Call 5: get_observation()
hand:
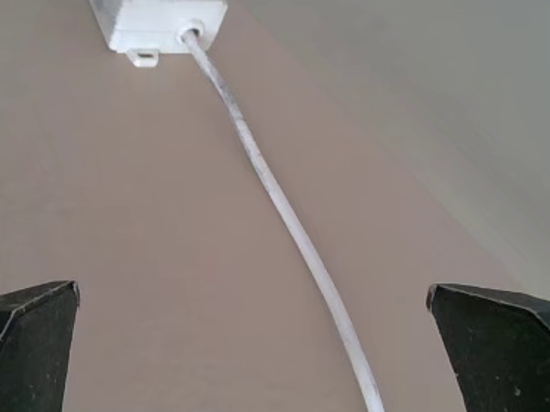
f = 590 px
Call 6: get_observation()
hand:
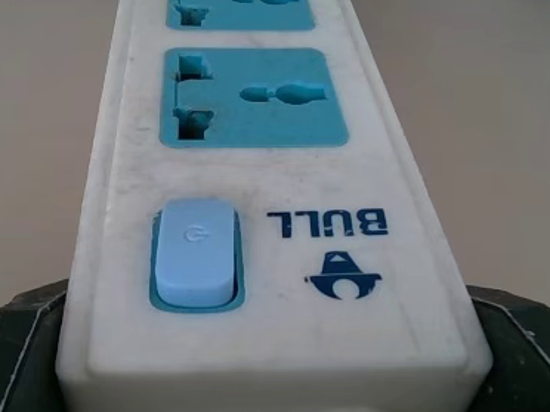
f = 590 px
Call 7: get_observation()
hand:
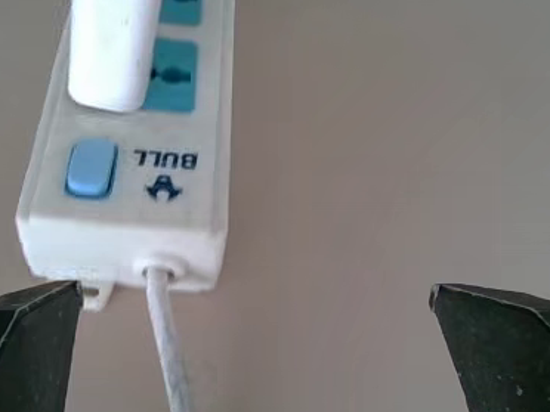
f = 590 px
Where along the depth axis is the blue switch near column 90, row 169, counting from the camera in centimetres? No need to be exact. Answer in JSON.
{"value_cm": 16}
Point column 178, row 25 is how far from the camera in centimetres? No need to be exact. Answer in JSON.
{"value_cm": 20}
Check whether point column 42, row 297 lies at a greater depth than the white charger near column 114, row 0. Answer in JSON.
{"value": false}
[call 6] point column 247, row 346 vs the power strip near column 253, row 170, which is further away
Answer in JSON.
{"value": "power strip near column 253, row 170"}
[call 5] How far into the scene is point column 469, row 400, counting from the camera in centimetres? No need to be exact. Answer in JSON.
{"value_cm": 9}
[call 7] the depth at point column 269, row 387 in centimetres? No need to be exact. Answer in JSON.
{"value_cm": 18}
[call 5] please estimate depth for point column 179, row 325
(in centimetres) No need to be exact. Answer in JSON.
{"value_cm": 25}
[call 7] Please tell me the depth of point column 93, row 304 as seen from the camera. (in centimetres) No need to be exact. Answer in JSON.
{"value_cm": 18}
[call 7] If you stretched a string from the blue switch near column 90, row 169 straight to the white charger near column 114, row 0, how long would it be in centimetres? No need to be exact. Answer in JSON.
{"value_cm": 4}
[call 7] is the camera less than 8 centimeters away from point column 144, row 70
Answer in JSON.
{"value": false}
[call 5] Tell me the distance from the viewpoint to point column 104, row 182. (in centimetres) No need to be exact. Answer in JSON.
{"value_cm": 27}
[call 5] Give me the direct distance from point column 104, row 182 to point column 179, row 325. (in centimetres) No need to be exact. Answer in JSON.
{"value_cm": 8}
